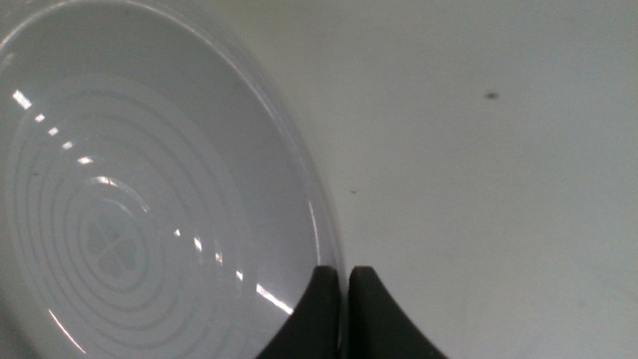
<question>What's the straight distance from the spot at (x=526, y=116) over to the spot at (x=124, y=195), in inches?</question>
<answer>6.3 inches.</answer>
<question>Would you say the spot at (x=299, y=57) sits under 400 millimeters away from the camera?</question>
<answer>Yes.</answer>
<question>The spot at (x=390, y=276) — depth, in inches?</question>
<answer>8.3 inches.</answer>
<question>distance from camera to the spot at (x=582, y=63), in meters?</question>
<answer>0.175 meters.</answer>
